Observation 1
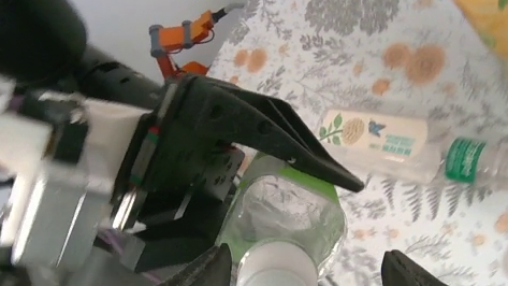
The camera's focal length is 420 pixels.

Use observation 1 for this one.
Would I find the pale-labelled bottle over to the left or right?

right

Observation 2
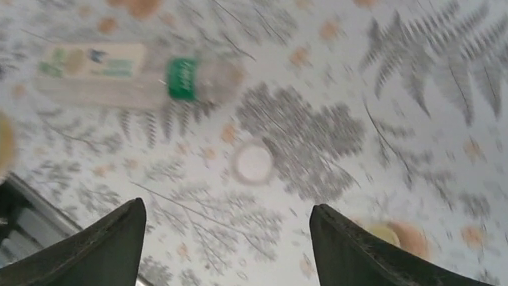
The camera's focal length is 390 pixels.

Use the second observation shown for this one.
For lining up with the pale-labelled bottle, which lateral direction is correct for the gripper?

left

